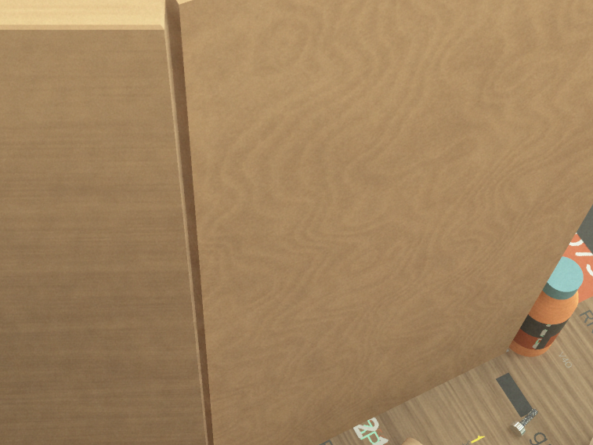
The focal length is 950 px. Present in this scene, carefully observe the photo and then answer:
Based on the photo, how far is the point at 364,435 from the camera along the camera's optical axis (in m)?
0.75

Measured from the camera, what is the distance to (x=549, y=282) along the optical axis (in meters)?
0.71

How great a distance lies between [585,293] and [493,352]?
114 mm

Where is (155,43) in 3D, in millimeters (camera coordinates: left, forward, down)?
(41, 278, -52)

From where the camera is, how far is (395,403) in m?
0.76

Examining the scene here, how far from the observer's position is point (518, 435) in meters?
0.75

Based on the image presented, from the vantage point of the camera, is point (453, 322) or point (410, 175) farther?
point (453, 322)

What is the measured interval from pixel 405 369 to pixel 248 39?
42.9 cm

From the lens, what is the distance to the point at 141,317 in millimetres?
434

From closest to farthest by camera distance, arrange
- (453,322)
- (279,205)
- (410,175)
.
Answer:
1. (279,205)
2. (410,175)
3. (453,322)

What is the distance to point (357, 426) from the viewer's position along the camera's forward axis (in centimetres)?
75.1

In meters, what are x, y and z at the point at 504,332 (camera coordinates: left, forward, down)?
(-0.161, 0.739, 0.085)

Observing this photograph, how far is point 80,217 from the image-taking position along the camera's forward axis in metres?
0.36

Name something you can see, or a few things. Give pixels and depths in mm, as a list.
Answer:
- bolt (520, 425): 746 mm
- bottle (550, 310): 723 mm

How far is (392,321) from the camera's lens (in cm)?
59.1

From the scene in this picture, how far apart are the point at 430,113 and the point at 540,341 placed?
41.2cm

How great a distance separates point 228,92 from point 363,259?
0.19 m
